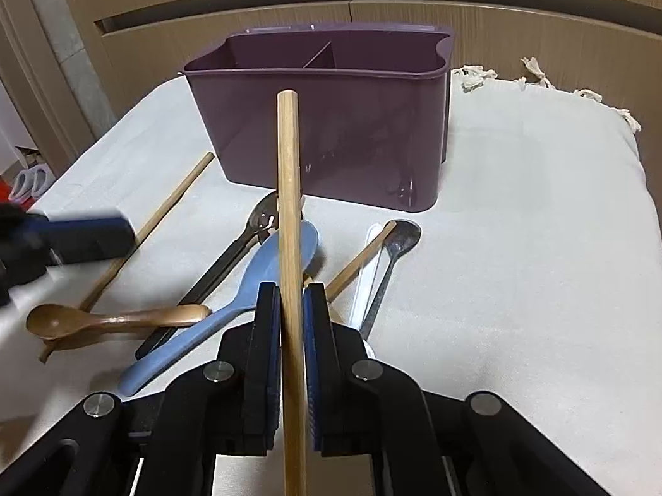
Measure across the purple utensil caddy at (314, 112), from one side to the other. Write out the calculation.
Actual size ≈ 13.1 cm
Edges: (309, 194), (320, 24)
Apparent size = sqrt((320 - 309)^2 + (194 - 24)^2) = 170 px
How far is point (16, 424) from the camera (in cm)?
18.3
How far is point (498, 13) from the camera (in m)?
0.307
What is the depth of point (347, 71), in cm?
20.9
